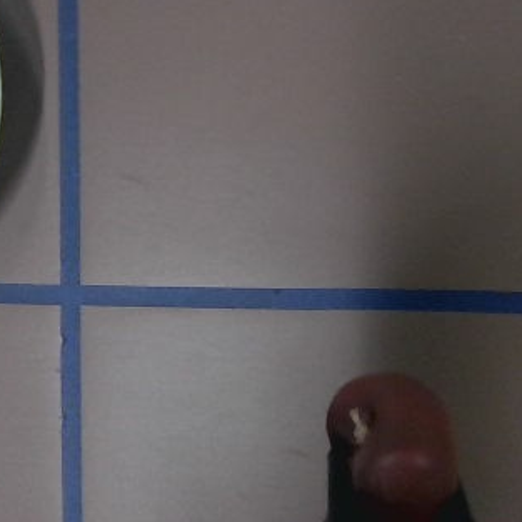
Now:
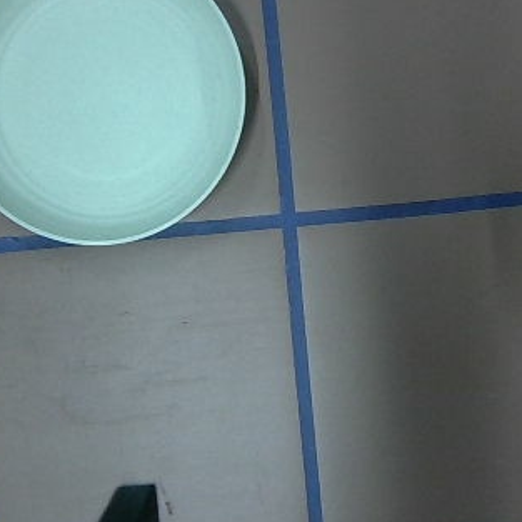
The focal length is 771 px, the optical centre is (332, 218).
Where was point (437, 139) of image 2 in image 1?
[293, 198]
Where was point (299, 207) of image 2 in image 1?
[87, 279]
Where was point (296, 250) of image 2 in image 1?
[77, 339]
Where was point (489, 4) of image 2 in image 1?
[388, 2]
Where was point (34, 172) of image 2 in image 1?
out of view
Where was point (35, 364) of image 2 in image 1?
out of view
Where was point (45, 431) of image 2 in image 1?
out of view
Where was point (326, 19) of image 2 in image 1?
[145, 5]
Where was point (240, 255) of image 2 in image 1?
out of view
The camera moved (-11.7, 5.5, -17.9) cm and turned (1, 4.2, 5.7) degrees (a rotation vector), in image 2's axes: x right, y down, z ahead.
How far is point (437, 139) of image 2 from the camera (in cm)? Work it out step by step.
Match in image 1: (293, 198)
Lens distortion: small
With the camera's turn undone = (293, 198) rotated by (-1, -4.2, -5.7) degrees = (235, 218)
Disparity in x = 235 - 437 = -202 px
Pixels from centre = 235 - 332 = -97 px
Depth = (focal length * move right - pixels from centre * move ahead) / disparity = (771 * (-11.7) - (-97) * (-17.9)) / (-202) = (-9020.7 - 1736.3) / (-202) = -10757 / (-202) = 53.3 cm
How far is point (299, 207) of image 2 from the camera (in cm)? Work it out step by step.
Match in image 1: (87, 279)
Lens distortion: small
With the camera's turn undone = (87, 279) rotated by (-1, -4.2, -5.7) degrees = (31, 322)
Disparity in x = 31 - 299 = -268 px
Pixels from centre = 31 - 332 = -301 px
Depth = (focal length * move right - pixels from centre * move ahead) / disparity = (771 * (-11.7) - (-301) * (-17.9)) / (-268) = (-9020.7 - 5387.9) / (-268) = -14408.6 / (-268) = 53.8 cm
